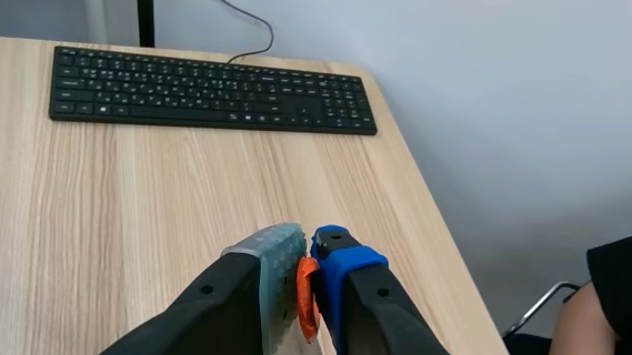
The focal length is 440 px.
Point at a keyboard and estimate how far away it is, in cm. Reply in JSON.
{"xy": [112, 88], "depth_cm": 52.3}
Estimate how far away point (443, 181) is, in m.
0.828
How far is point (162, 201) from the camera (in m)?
0.477
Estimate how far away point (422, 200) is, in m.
0.606
